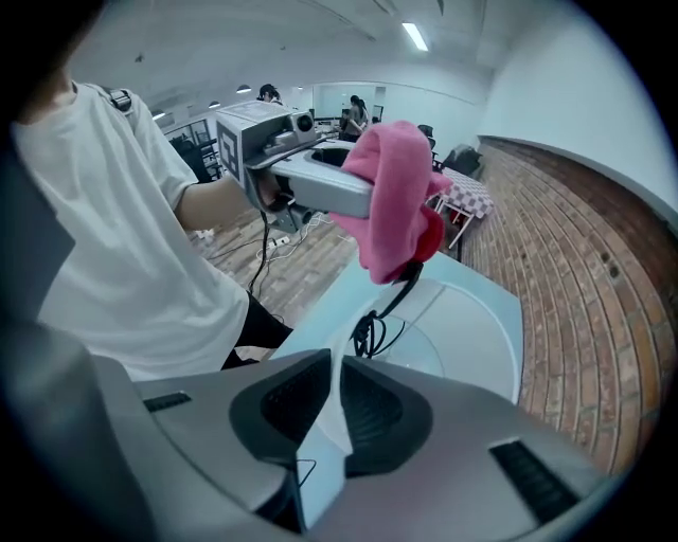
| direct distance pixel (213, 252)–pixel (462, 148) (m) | 4.4 |
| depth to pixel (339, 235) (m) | 1.8 |
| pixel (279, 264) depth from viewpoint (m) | 1.5 |
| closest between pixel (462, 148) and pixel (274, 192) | pixel (274, 192) |
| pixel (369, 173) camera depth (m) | 0.1 |
